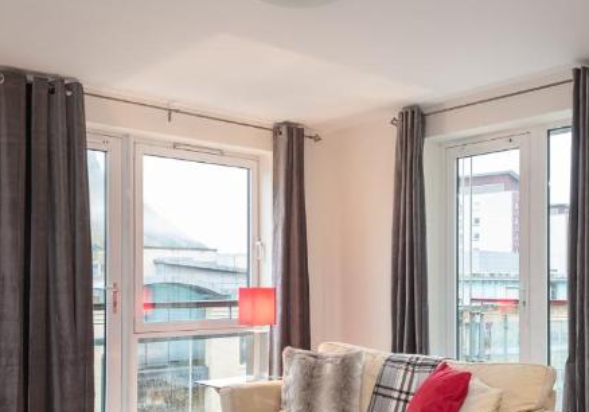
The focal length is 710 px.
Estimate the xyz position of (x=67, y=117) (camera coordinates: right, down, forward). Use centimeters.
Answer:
(-133, -50, 441)

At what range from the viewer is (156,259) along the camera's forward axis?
509cm

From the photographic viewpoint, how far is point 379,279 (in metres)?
5.25

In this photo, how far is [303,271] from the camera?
539 centimetres

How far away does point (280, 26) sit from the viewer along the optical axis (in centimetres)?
357

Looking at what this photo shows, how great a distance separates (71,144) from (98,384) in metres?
1.56

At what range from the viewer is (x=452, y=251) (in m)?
5.03

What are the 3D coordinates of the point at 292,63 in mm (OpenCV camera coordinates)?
(-1, -787, 4207)

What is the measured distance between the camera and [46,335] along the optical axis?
13.6 feet

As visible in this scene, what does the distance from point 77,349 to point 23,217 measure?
818mm

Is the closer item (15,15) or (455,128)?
(15,15)

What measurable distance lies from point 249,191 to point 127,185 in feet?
3.51

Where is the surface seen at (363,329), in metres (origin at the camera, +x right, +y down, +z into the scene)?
(0.53, 0.95, 5.33)

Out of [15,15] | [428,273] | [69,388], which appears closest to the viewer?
[15,15]

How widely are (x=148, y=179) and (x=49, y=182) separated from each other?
3.08 ft

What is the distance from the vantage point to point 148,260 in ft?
16.6

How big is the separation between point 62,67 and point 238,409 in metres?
2.19

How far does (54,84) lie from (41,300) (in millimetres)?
1261

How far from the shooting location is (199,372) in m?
5.25

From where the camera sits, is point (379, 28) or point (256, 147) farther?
point (256, 147)

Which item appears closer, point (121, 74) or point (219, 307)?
point (121, 74)

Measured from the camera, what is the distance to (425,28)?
3577 millimetres

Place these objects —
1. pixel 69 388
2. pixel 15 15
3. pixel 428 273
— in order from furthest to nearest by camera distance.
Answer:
1. pixel 428 273
2. pixel 69 388
3. pixel 15 15
